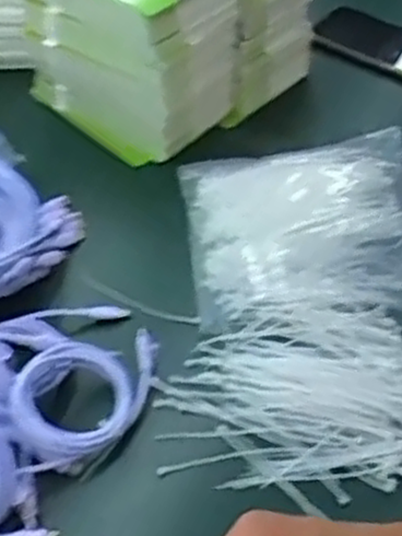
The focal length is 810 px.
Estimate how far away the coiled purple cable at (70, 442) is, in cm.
56.1
